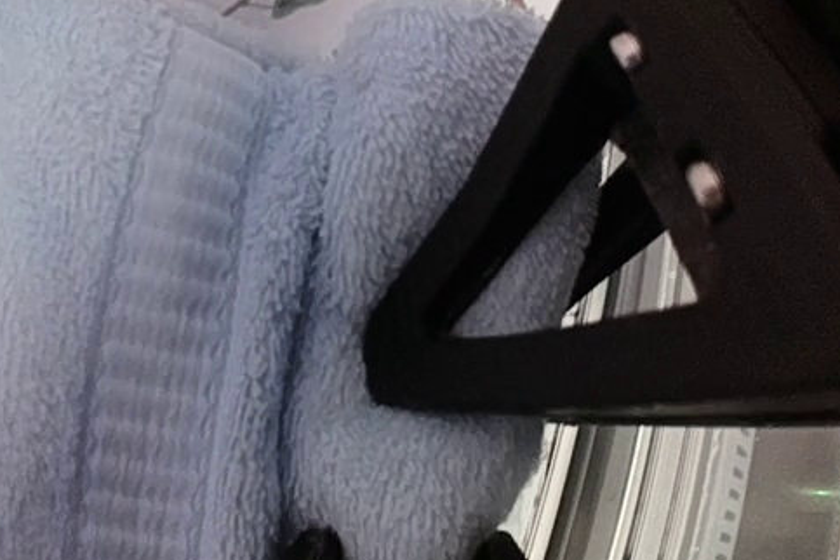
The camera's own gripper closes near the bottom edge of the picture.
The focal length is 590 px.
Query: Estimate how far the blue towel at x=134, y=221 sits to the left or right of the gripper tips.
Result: 0.042 m left.
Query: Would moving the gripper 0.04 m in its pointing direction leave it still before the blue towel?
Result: No.
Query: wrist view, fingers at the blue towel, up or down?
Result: Up.
